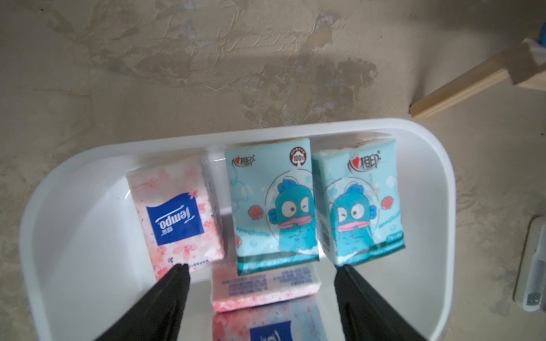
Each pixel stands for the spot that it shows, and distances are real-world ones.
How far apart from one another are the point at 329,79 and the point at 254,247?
13.9 centimetres

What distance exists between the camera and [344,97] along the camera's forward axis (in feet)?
0.55

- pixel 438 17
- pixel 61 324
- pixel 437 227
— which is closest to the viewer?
pixel 61 324

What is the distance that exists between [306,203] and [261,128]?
7.4 centimetres

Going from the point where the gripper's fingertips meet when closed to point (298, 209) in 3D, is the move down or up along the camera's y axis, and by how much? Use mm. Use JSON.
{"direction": "up", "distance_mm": 26}

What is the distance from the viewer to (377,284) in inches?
7.21

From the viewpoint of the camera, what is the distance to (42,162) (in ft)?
0.46

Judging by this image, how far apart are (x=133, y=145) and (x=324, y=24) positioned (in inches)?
6.48

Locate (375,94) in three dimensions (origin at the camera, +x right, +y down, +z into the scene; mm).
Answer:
(100, -59, 171)

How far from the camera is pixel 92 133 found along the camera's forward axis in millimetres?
143

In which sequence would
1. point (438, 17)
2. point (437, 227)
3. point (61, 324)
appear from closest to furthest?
point (61, 324) < point (437, 227) < point (438, 17)

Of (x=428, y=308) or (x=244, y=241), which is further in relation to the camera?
(x=428, y=308)

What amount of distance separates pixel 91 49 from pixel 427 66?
0.28 metres

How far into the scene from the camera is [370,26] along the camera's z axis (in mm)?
164

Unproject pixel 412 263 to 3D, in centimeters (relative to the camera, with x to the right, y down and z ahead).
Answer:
(12.3, 7.6, 15.7)

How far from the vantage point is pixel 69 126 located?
0.14 m

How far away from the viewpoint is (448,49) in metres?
0.18

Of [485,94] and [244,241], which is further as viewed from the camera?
[485,94]

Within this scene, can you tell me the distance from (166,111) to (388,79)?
192mm

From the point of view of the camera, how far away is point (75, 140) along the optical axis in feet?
0.47

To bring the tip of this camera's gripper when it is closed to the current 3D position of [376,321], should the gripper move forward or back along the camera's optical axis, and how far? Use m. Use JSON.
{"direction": "back", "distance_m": 0.030}

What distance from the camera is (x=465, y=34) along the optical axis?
17.8cm

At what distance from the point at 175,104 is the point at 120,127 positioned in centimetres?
4.4

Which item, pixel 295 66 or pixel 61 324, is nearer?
pixel 61 324

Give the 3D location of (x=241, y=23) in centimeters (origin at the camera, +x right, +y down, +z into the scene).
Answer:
(-1.7, -10.3, 14.9)

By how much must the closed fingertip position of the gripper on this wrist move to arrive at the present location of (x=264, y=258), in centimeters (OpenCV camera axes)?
(0.0, 0.2, 1.9)

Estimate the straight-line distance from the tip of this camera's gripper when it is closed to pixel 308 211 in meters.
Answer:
0.04
